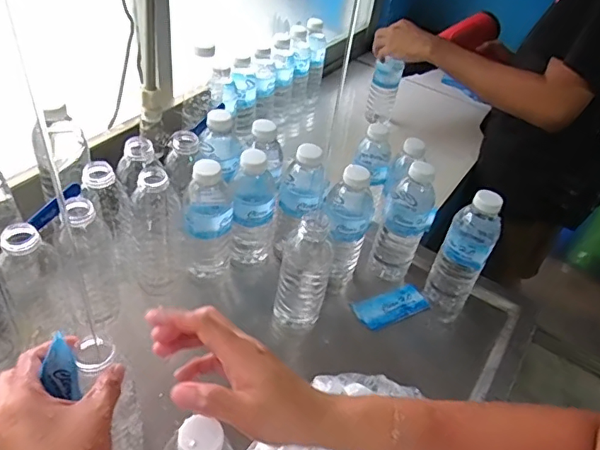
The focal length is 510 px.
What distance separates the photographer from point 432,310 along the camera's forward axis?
0.695m

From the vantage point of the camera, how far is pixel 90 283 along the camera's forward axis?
24.11 inches

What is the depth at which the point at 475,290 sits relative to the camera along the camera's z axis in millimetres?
717

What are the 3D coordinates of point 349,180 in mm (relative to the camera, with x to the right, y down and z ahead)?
(57, -51, 594)

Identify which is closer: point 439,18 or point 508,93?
point 508,93

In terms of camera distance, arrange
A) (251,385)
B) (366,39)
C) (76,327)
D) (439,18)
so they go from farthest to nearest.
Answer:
1. (439,18)
2. (366,39)
3. (76,327)
4. (251,385)

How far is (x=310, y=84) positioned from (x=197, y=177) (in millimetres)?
614

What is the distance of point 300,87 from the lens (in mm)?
1068

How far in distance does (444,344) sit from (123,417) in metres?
0.398

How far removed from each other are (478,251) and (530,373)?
1464mm

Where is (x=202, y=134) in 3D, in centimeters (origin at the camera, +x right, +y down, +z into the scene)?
(-12.9, -12.1, 67.6)

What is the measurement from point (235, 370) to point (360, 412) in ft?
0.320

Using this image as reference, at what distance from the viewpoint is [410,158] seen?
2.447 feet

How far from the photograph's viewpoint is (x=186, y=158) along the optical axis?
2.053 ft

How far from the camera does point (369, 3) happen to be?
4.329 ft

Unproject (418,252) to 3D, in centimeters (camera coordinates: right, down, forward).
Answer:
(17.5, 4.0, 75.6)

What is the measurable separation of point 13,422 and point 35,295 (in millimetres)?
288

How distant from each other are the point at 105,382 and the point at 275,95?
736 mm

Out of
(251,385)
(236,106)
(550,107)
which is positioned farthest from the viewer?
(236,106)

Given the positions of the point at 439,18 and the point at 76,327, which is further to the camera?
the point at 439,18

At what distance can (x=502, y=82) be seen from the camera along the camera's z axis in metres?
0.819

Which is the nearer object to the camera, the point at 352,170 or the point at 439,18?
the point at 352,170

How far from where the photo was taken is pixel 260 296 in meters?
0.717
